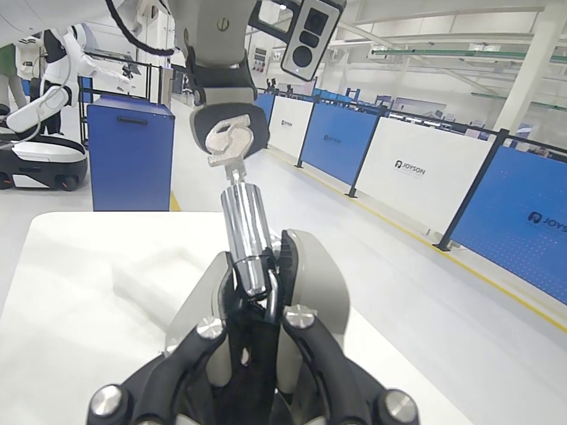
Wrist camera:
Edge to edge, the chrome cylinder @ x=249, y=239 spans 16 millimeters.
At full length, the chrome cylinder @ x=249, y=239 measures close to 49 millimeters.
